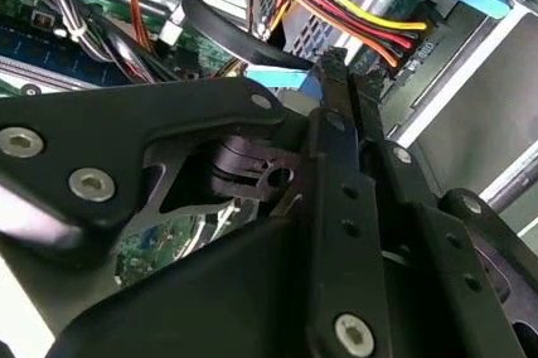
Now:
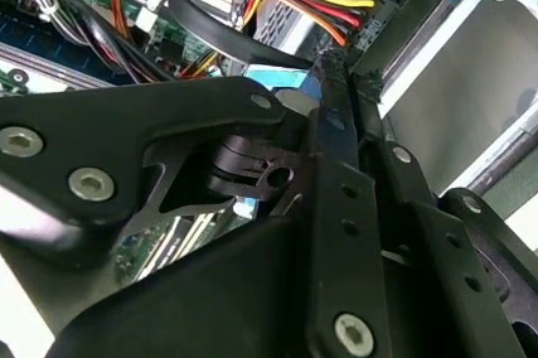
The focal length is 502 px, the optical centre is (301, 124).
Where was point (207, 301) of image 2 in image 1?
on the gripper
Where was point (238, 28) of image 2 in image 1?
[264, 38]
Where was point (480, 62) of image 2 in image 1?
[501, 63]
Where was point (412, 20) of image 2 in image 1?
[457, 38]
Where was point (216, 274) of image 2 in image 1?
on the gripper
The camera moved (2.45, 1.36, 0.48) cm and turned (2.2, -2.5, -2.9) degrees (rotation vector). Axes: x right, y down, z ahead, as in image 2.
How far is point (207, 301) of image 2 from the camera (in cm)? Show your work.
Match in image 1: it moves with the camera, so can't triangulate
Depth by eye ≈ 6.7 cm
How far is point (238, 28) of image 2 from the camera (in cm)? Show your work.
Match in image 1: (264, 38)
Lens distortion: small
With the camera's turn undone = (264, 38) rotated by (-2.2, 2.5, 2.9) degrees = (290, 57)
Disparity in x = 290 − 238 = 52 px
Pixels from centre = 290 − 301 = -11 px
Depth = (focal length × move right − pixels from centre × move ahead) ÷ disparity = (502 × 2.45 − (-11) × 0.48) ÷ 52 = (1229.9 − (-5.28)) ÷ 52 = 1235.18 ÷ 52 = 23.8 cm
